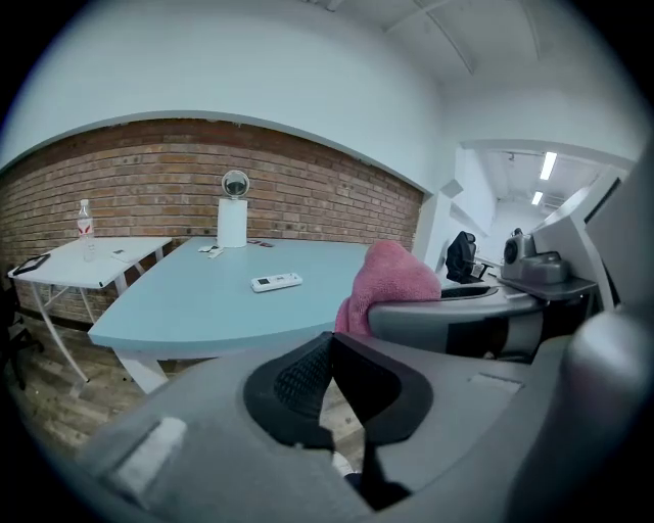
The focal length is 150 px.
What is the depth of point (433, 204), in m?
1.483
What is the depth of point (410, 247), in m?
1.706
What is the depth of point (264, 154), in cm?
77.5
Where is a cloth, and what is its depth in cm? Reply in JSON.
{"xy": [385, 289], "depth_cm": 10.4}
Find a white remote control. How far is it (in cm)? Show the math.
Position in the image: (276, 283)
Opposite edges: (251, 286), (302, 278)
Span in pixels = sqrt((302 - 251)^2 + (286 - 278)^2) = 52 px
True span ≈ 13.1 cm
Distance from the camera = focal length * true span / span in pixels = 150 * 13.1 / 52 = 37.8 cm
